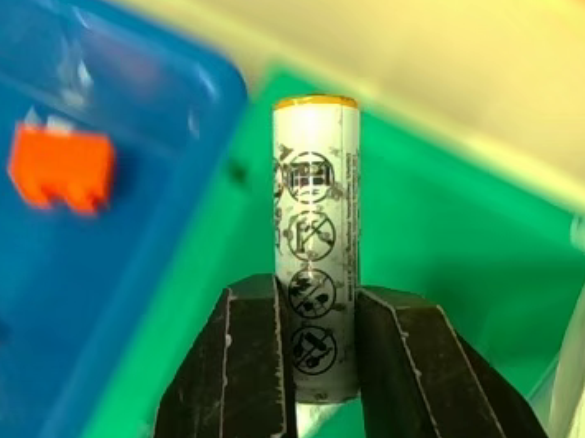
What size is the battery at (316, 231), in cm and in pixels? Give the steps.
True size ≈ 4.9 cm
Edges: (316, 96), (316, 407)
Size in the image = 407 - 96 = 311 px
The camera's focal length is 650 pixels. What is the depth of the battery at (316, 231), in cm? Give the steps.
Depth = focal length × true size / size in the image = 650 × 4.9 / 311 = 10.2 cm
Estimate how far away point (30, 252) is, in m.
0.22
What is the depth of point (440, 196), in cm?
17.3
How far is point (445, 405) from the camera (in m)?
0.07
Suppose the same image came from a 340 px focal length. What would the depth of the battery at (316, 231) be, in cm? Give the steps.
Depth = focal length × true size / size in the image = 340 × 4.9 / 311 = 5.4 cm
